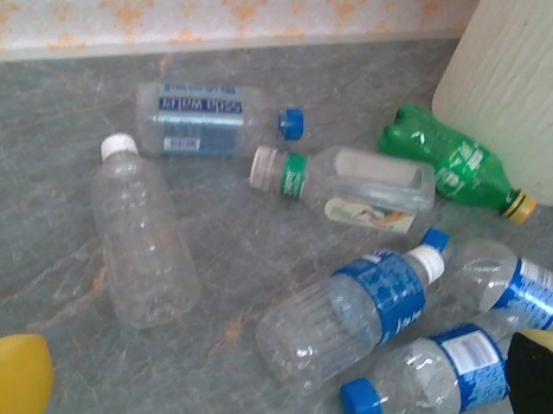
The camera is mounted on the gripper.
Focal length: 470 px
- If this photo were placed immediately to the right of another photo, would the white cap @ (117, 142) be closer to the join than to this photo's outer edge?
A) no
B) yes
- B) yes
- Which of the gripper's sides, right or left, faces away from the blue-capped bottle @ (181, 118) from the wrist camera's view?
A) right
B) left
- A) right
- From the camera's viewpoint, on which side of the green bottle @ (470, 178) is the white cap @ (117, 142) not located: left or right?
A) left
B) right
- B) right
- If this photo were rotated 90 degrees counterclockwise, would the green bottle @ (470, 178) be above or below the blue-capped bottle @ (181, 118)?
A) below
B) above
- B) above
